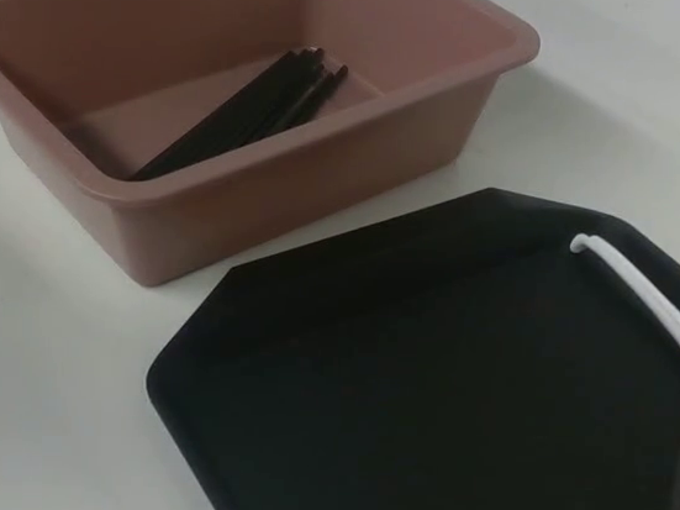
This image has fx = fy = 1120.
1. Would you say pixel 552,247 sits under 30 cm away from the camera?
no
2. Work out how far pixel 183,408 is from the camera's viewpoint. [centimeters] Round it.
53 cm
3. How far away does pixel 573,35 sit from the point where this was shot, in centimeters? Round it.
82 cm
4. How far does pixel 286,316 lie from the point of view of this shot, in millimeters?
571 mm
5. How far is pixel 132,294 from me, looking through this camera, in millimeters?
587 mm
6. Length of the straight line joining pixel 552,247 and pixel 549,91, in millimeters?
173 mm
